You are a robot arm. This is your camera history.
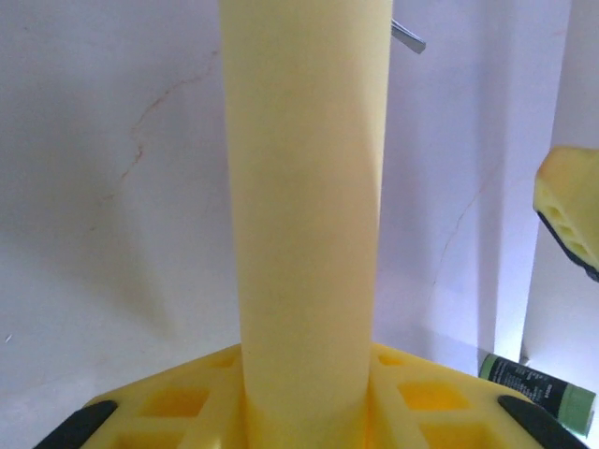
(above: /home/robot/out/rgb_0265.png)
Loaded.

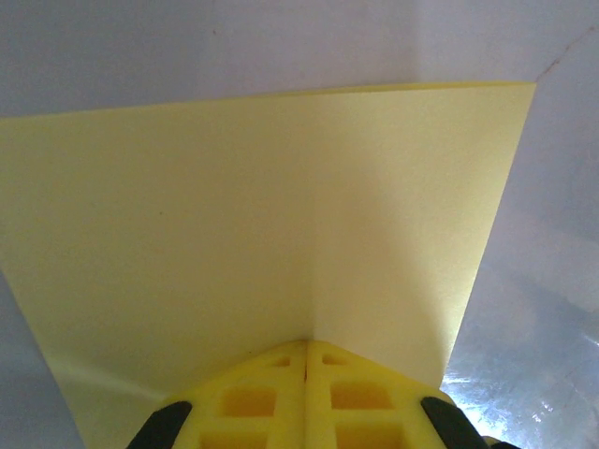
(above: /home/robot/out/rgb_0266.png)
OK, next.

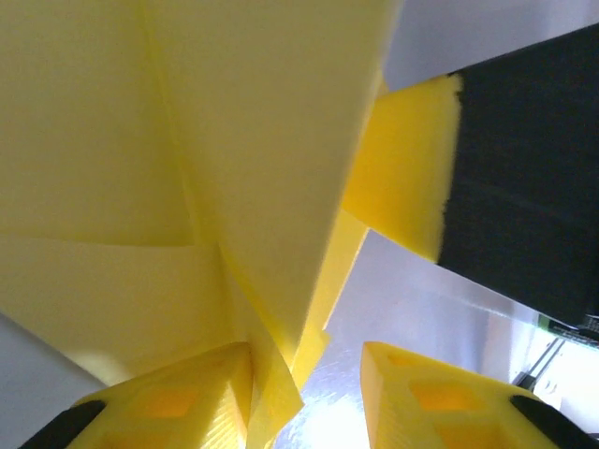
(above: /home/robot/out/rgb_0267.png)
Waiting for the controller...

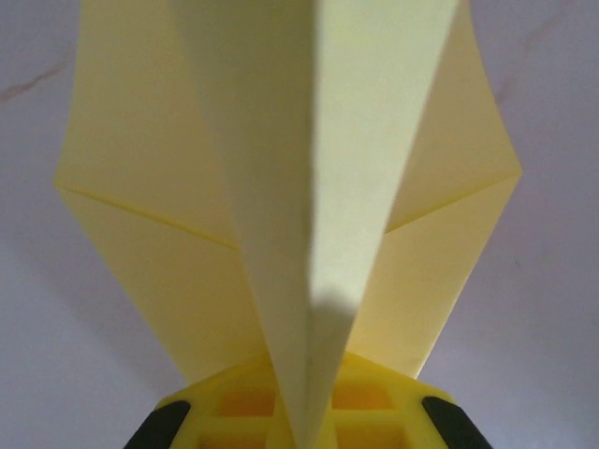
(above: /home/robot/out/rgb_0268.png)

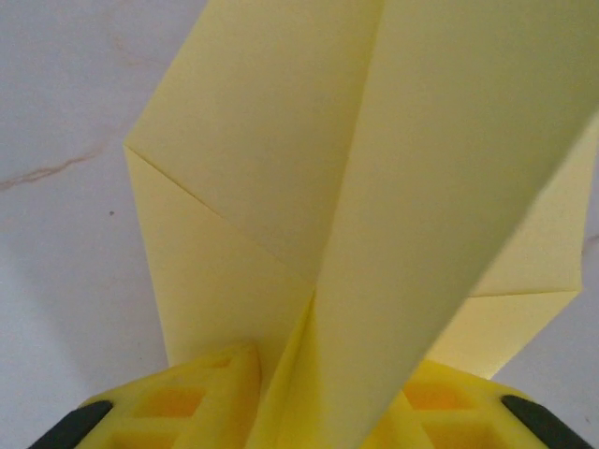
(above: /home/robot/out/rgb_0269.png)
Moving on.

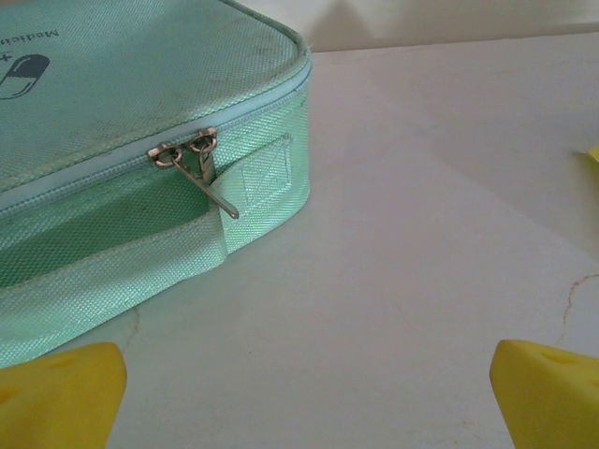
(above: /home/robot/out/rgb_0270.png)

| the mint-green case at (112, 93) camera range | 17 centimeters |
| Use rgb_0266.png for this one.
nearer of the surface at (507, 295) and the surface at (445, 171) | the surface at (445, 171) |
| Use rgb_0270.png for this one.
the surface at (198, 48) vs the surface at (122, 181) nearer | the surface at (122, 181) |
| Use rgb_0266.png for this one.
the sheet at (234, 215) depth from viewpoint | 7 centimeters |
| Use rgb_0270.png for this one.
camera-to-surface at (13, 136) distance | 14 centimeters |
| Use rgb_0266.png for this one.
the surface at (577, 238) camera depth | 13 centimeters |
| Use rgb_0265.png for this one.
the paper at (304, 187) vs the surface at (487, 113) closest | the paper at (304, 187) |
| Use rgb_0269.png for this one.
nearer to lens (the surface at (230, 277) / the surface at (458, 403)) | the surface at (458, 403) |
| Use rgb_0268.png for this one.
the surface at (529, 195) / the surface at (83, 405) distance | 15 centimeters |
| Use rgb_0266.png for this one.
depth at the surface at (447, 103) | 7 centimeters |
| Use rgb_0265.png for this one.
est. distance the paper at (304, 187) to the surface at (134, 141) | 11 centimeters |
